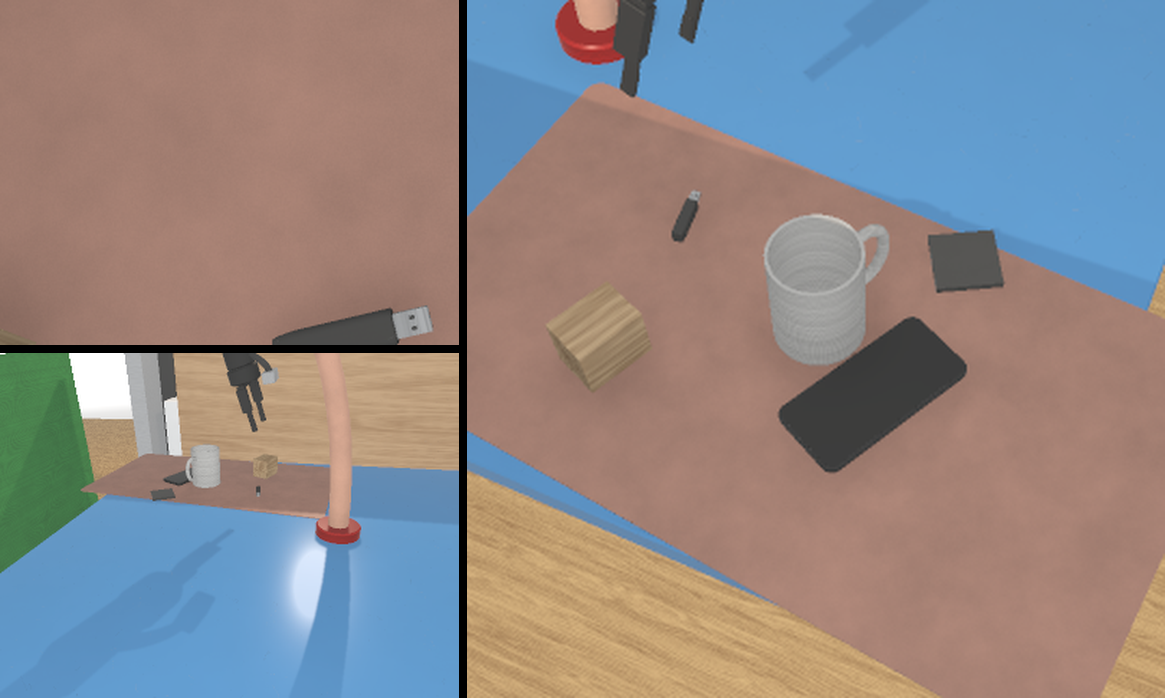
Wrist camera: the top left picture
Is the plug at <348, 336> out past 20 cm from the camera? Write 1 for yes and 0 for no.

1

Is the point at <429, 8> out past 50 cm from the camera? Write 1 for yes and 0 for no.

0

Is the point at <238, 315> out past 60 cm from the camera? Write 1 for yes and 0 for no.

0

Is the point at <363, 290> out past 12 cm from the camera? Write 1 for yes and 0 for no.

1

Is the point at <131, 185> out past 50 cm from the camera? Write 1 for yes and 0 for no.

0

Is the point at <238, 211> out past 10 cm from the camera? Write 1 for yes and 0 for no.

1

